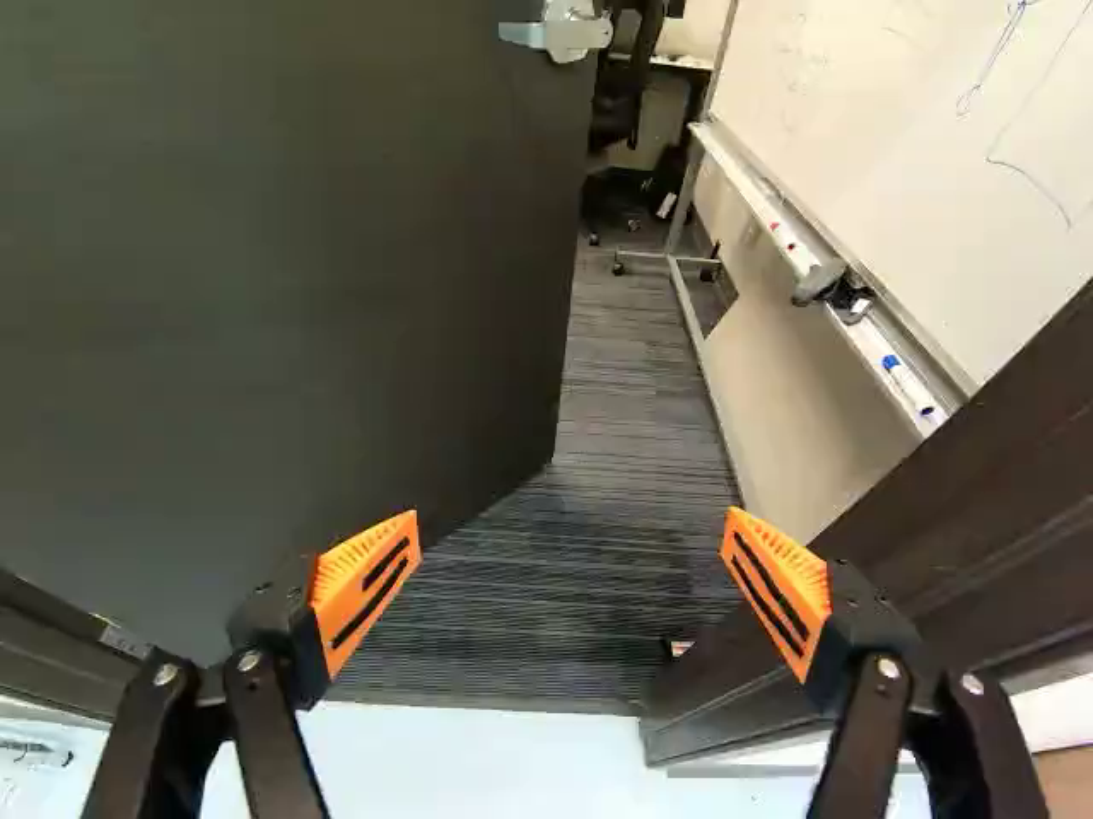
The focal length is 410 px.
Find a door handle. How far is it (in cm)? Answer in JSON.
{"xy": [571, 29], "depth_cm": 47.9}
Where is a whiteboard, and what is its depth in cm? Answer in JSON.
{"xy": [924, 127], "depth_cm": 63.1}
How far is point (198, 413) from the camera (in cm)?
53.4
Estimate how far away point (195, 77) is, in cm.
36.3
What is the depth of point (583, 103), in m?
0.64
